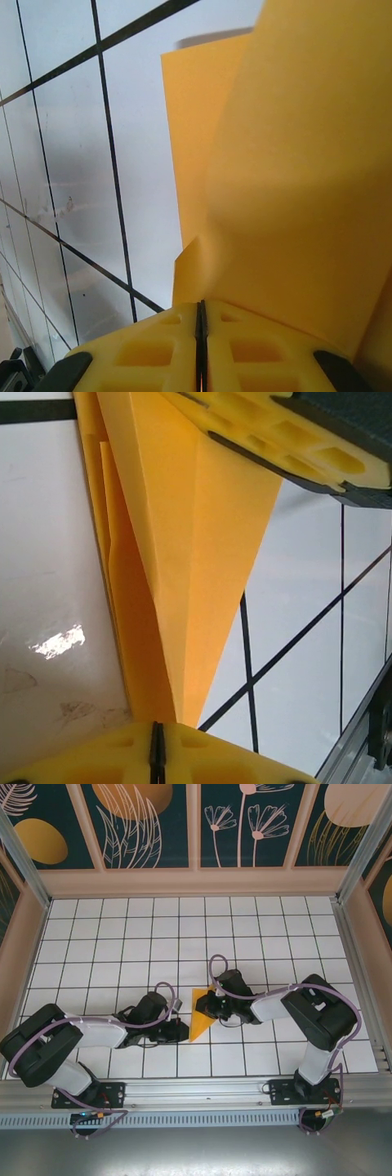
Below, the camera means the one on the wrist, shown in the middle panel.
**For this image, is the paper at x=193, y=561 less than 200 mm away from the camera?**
yes

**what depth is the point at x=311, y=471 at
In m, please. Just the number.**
0.099

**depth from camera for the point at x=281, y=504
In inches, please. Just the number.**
6.0

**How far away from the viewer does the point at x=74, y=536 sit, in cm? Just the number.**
8.1

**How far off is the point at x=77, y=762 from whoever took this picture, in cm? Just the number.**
6.8

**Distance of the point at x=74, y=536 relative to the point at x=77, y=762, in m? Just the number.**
0.046

